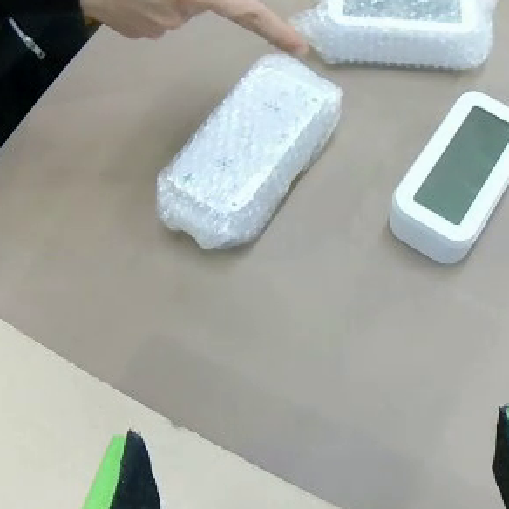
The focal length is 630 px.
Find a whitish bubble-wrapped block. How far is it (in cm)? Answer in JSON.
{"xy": [222, 189], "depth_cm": 47.1}
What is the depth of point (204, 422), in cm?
45.2
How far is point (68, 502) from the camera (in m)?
0.329
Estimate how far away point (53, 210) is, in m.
0.529
